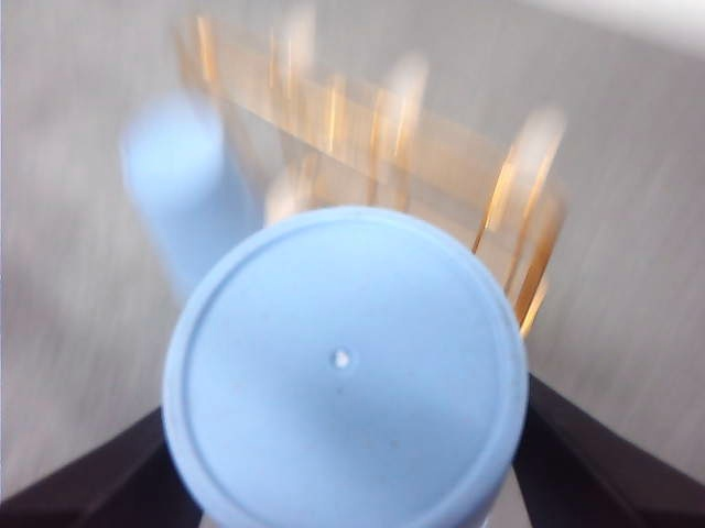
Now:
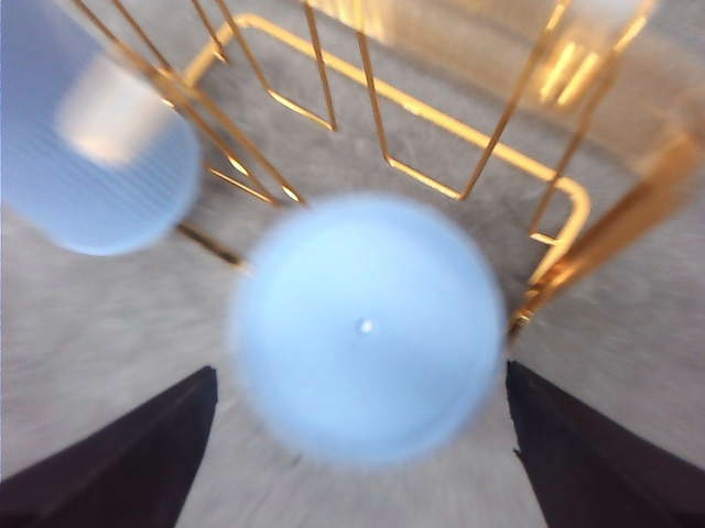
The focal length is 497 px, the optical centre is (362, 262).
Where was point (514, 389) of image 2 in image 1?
on the gripper
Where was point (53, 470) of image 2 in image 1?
on the gripper
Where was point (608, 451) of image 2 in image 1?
on the gripper
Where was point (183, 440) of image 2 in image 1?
on the gripper
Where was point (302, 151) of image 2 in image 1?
hidden
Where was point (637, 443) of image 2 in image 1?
on the gripper
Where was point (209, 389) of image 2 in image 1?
on the gripper
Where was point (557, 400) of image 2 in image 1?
on the gripper
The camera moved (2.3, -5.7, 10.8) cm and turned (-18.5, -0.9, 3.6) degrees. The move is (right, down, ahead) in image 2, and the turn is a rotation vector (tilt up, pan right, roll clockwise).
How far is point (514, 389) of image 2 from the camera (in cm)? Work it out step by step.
In image 1: it moves with the camera, so can't triangulate
Estimated depth ≈ 11.9 cm
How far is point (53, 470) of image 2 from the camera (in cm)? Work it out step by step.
In image 1: it moves with the camera, so can't triangulate
Estimated depth ≈ 7.7 cm
